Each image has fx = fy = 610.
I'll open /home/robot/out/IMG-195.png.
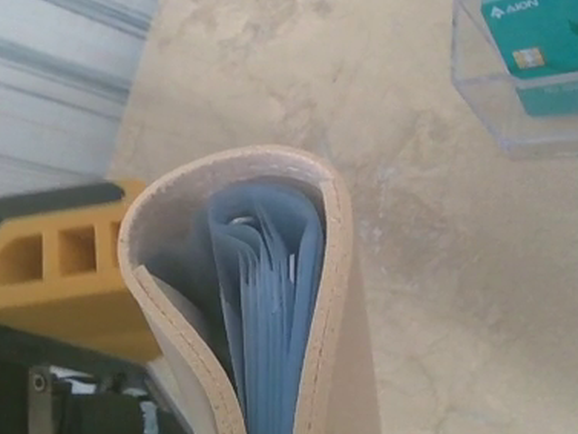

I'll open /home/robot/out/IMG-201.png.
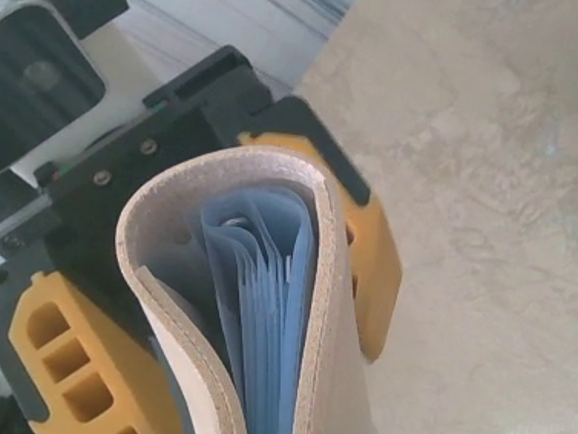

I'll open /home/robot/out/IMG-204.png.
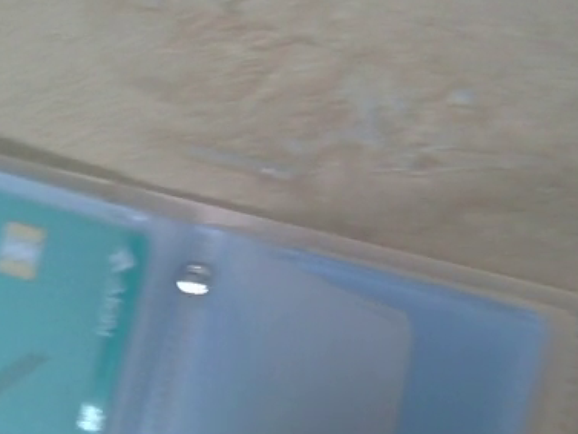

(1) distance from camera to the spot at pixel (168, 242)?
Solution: 12.2 centimeters.
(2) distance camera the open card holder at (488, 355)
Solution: 11.5 centimeters.
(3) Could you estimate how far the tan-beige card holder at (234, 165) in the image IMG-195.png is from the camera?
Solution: 9.4 centimeters.
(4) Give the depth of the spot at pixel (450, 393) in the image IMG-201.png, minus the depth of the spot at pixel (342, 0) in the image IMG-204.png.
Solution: 25.3 centimeters.
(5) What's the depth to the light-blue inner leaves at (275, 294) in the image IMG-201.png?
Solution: 8.1 centimeters.
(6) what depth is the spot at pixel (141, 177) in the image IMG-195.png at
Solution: 57.0 centimeters.
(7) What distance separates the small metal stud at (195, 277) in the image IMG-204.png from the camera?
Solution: 12.2 centimeters.
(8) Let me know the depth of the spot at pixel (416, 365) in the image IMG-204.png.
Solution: 11.7 centimeters.
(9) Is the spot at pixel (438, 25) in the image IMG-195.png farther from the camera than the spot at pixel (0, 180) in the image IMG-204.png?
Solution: Yes.
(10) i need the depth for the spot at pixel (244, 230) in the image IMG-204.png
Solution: 12.6 centimeters.
